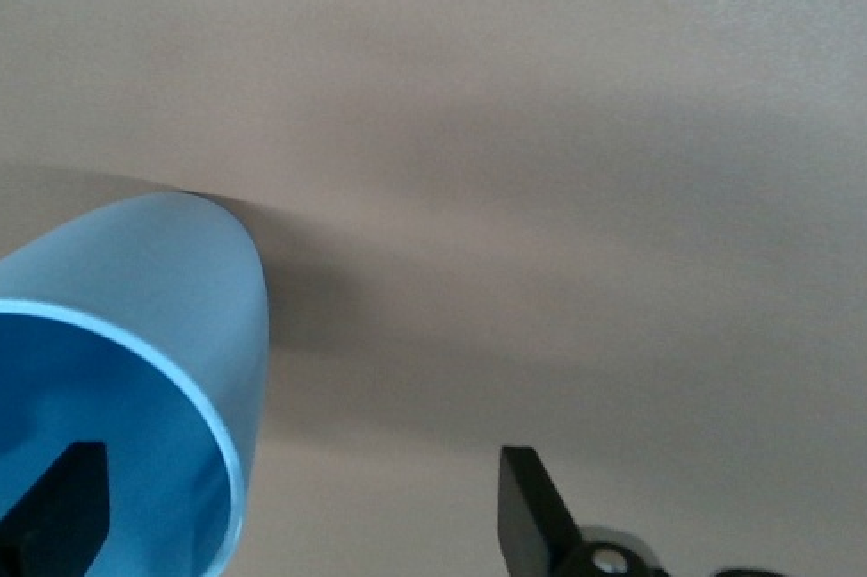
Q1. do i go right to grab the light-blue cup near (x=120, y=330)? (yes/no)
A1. No

